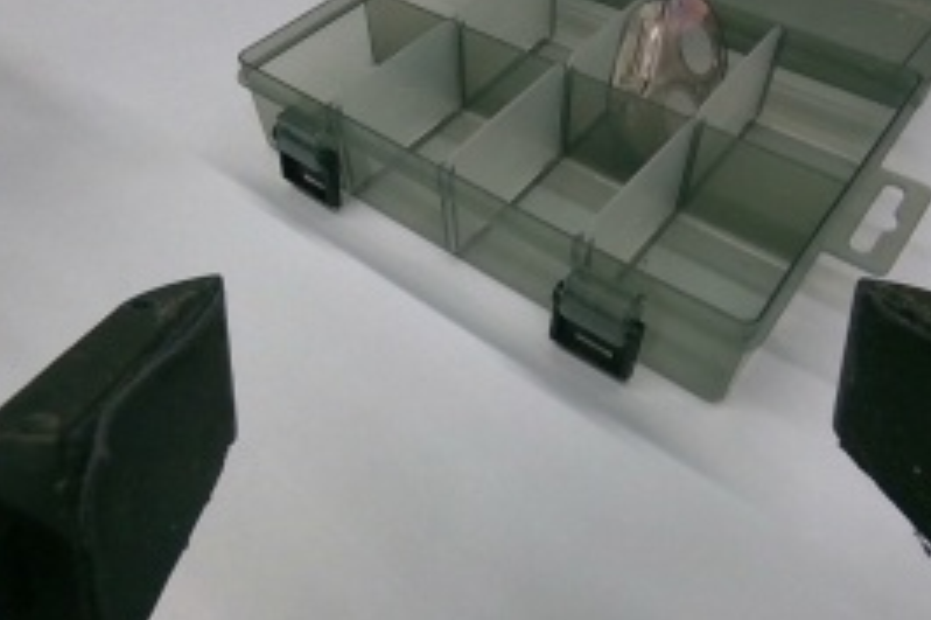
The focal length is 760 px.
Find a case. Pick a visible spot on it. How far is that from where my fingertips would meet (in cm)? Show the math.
Where the fingertips would meet: at (527, 313), depth ≈ 11.2 cm
Case: at (645, 208), depth ≈ 23.5 cm
Ahead = object depth − fingertip depth = 23.5 − 11.2 = 12.3 cm
Right of the fingertips ≈ 4.6 cm
Down from the fingertips ≈ -2.5 cm
Distance = √(ahead² + right² + down²) = √(12.3² + 4.6² + (-2.5)²) = 13.4 cm
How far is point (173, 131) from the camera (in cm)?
30.6
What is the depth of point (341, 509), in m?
0.201
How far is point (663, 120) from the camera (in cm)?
24.5
